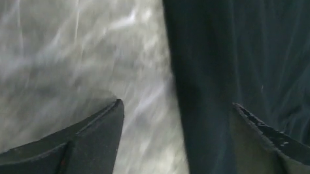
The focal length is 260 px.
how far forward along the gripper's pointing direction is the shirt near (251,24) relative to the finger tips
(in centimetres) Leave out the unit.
8.4

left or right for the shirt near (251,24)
right

